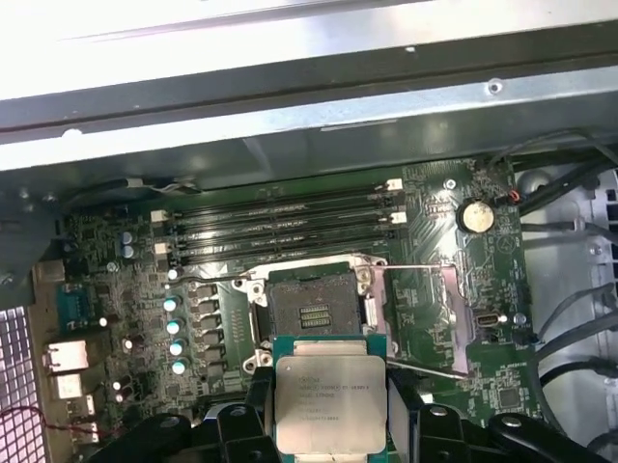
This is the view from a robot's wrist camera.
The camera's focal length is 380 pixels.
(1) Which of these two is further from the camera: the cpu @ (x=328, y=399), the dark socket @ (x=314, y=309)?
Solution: The dark socket
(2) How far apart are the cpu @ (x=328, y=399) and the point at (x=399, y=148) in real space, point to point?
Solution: 13.1 centimetres
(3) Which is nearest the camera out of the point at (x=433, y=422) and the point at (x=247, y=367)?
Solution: The point at (x=433, y=422)
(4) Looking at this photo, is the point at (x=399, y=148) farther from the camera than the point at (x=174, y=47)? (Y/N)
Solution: N
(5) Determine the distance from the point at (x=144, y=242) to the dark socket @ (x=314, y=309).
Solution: 12.2 centimetres
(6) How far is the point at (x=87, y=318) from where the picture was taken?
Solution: 25.4 centimetres
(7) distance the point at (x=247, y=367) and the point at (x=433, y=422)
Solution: 17.0 centimetres
